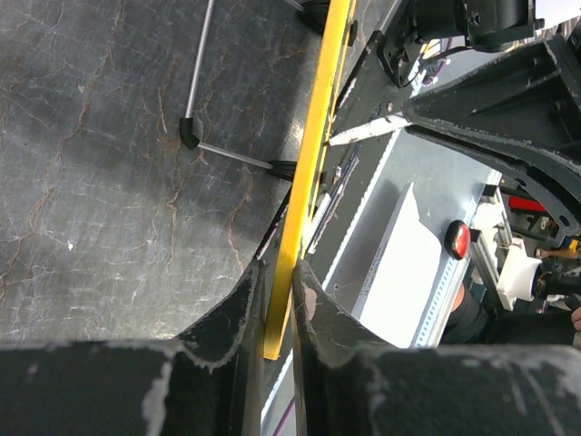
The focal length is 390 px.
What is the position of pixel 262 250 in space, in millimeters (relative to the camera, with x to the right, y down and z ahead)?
(-29, 33, 401)

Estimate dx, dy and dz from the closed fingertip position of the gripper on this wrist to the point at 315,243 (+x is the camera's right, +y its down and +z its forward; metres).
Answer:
(0.033, 0.011, 0.308)

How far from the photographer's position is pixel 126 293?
0.992 feet

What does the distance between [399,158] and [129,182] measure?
40.1 cm

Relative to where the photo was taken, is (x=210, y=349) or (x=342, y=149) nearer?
(x=210, y=349)

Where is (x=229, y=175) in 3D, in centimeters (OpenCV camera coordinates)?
(-5.6, -3.8, 35.4)

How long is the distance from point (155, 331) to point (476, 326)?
0.920 m

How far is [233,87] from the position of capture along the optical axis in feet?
1.119

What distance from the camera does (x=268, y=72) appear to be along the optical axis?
36.6 cm

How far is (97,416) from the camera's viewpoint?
31 millimetres

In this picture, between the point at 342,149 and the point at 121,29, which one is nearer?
the point at 121,29

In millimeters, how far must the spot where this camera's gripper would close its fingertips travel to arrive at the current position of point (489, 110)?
162

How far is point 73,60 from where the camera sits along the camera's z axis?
0.248 metres

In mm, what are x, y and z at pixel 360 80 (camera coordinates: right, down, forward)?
(84, -165, 473)

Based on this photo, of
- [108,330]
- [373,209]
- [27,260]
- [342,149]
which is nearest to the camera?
[27,260]

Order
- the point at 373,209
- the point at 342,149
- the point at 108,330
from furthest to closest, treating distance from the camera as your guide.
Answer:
the point at 373,209 → the point at 342,149 → the point at 108,330

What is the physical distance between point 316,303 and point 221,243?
0.272m

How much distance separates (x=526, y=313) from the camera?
3.345 ft

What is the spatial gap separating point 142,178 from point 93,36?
0.327 feet

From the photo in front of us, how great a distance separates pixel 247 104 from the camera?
355mm

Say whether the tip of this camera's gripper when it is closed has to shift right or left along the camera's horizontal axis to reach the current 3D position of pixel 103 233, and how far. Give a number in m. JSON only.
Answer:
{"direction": "left", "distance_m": 0.131}

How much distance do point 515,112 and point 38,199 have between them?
0.292 meters

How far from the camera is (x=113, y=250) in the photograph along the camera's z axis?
11.38 inches

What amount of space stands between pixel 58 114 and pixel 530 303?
1111 mm

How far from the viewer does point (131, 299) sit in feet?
1.003

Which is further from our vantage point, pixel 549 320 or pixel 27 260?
pixel 549 320

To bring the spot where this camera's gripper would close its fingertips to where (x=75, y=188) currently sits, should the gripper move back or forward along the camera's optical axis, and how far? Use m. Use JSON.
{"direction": "forward", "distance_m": 0.113}
